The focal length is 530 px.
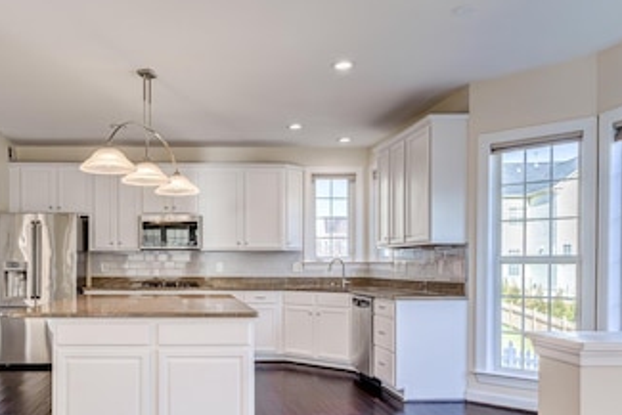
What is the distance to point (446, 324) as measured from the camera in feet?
15.1

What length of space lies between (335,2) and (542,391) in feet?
7.10

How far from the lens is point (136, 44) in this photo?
11.2 feet

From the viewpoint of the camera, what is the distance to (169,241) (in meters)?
5.93

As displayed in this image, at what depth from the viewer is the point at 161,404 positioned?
2879 millimetres

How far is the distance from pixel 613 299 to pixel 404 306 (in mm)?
1363

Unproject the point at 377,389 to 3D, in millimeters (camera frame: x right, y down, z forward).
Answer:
(571, 1652, 4837)

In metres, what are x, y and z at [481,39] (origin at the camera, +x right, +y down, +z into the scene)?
(1.01, -1.03, 3.79)

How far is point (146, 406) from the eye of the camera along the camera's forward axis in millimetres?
2856

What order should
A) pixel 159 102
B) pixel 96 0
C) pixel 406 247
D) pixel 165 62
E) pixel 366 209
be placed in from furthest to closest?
pixel 366 209, pixel 406 247, pixel 159 102, pixel 165 62, pixel 96 0

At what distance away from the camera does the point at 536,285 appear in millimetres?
4444

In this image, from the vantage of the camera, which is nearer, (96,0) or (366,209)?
(96,0)

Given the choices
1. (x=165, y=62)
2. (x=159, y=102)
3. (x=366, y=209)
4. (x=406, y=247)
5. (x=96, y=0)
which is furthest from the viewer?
(x=366, y=209)

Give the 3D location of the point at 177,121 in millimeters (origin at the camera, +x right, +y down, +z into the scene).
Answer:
(-1359, -844, 5262)

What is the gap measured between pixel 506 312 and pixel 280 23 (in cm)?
285

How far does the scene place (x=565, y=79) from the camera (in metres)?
4.41

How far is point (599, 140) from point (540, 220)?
66 cm

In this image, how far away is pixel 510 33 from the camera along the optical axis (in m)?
3.74

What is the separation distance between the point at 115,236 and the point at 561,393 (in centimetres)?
502

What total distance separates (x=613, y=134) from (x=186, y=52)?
2923 millimetres

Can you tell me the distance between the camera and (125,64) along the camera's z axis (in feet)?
12.1
